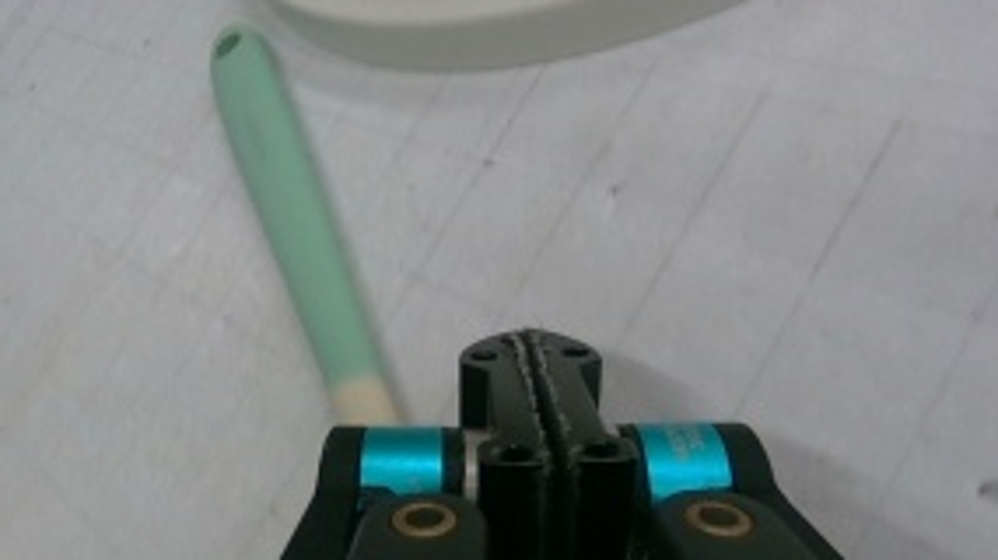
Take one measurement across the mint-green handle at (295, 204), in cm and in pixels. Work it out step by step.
Physical size ≈ 1.4 cm
Edges: (261, 218), (324, 194)
Apparent size = √((324 − 261)² + (218 − 194)²) = 67 px
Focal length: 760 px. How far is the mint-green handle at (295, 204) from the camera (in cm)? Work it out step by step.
Depth = focal length × physical size ÷ apparent size = 760 × 1.4 ÷ 67 = 15.9 cm
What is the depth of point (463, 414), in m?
0.094
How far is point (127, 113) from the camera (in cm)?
19.4
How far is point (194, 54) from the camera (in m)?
0.190
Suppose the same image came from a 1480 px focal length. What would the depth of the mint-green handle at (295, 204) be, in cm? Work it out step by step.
Depth = focal length × physical size ÷ apparent size = 1480 × 1.4 ÷ 67 = 30.9 cm
